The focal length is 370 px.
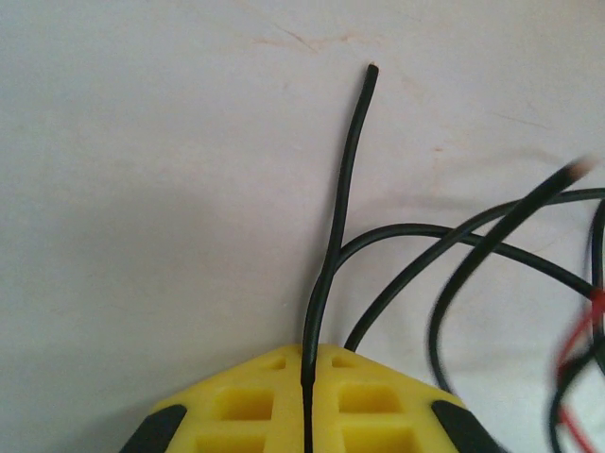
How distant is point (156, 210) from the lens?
8.2 centimetres

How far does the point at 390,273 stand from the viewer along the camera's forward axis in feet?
0.343

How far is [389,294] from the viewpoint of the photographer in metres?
0.097

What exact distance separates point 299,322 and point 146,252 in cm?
4.0

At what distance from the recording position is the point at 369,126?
0.103 meters

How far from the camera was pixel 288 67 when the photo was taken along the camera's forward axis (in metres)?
0.094

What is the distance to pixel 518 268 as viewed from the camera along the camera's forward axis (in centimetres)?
12.4

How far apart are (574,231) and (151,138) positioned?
145mm

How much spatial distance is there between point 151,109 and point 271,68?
3.1 cm

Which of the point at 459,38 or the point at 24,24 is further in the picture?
the point at 459,38

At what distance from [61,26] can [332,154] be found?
0.214 ft

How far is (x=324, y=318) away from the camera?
9.6cm

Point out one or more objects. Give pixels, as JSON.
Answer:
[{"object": "black cable", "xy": [336, 236]}]

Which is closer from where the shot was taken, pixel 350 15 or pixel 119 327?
pixel 119 327

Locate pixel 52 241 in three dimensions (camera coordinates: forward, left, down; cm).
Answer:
(7.4, 5.0, 0.3)

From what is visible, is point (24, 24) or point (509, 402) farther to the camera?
point (509, 402)

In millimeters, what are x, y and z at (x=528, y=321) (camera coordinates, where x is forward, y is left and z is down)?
(126, -77, 33)

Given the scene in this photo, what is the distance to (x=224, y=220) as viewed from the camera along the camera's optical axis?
0.286ft
